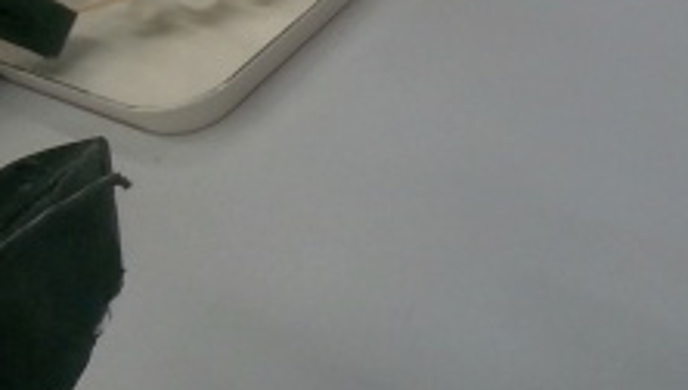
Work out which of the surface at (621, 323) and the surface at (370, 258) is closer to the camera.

the surface at (621, 323)

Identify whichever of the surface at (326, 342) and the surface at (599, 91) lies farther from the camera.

the surface at (599, 91)

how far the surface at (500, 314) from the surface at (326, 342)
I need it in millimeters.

49 mm

